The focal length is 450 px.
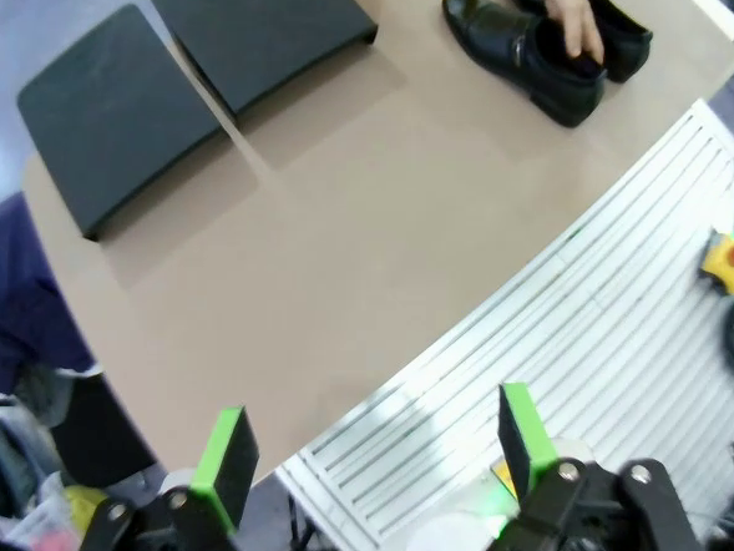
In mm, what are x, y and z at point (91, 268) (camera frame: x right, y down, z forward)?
(-364, -9, 524)

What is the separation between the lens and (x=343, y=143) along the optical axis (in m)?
0.550

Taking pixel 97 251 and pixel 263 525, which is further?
pixel 263 525

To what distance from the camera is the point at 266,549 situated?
1254mm

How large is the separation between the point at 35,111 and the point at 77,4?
220.4 centimetres

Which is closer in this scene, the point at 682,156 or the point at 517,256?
the point at 517,256

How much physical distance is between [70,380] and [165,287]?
2.498 feet

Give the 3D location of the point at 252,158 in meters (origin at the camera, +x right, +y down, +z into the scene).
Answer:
(-0.145, -0.147, 0.549)

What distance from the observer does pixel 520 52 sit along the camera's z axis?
1.638 ft

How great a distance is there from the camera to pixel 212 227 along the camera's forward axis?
20.92 inches

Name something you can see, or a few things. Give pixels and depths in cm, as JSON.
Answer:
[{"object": "beige tabletop", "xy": [340, 258], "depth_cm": 52.0}]

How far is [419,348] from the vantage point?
49.7 cm

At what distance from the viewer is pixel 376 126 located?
21.82 inches

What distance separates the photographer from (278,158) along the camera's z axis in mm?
547

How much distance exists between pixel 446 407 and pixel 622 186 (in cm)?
46.8

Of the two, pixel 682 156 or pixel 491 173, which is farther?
pixel 682 156

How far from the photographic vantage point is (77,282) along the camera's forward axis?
0.521 meters

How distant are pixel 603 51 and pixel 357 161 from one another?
0.356 metres
